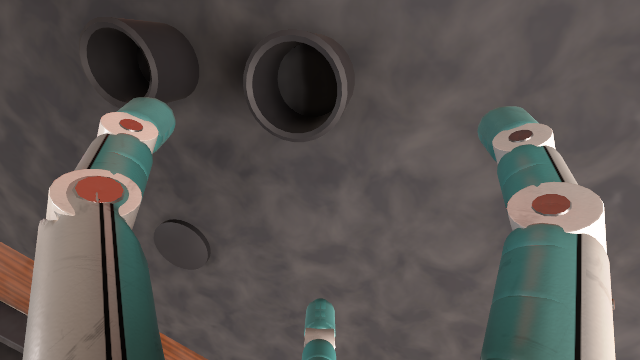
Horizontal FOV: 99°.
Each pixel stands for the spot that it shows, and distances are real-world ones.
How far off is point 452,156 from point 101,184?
0.219 metres

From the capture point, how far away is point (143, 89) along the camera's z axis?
227 mm

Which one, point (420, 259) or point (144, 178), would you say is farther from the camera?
point (420, 259)

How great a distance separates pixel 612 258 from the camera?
0.747 ft

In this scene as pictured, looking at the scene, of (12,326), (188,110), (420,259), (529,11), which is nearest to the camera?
(529,11)

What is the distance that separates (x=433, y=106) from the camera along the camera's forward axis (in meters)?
0.204

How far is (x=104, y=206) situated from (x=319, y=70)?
0.574ft

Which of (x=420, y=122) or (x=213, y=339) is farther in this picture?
(x=213, y=339)

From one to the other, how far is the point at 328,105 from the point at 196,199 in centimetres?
17.4

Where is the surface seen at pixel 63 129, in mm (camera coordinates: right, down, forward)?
(-264, -52, 283)

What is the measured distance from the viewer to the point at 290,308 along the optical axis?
33.3 cm

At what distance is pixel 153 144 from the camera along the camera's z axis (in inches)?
3.71

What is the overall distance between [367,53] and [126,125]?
0.163 meters

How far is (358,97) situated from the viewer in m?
0.212

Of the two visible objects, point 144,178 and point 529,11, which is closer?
point 144,178

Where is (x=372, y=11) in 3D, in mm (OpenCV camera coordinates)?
(36, -114, 186)

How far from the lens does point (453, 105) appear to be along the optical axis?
20.1 centimetres

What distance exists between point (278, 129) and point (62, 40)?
0.225m

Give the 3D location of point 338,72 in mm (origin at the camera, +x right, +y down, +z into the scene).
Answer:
(11, -61, 157)

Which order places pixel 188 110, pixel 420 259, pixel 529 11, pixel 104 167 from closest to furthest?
pixel 104 167 < pixel 529 11 < pixel 188 110 < pixel 420 259

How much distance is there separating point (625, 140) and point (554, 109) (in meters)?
0.053

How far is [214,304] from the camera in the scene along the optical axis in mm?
359

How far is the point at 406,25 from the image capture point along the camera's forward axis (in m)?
0.186
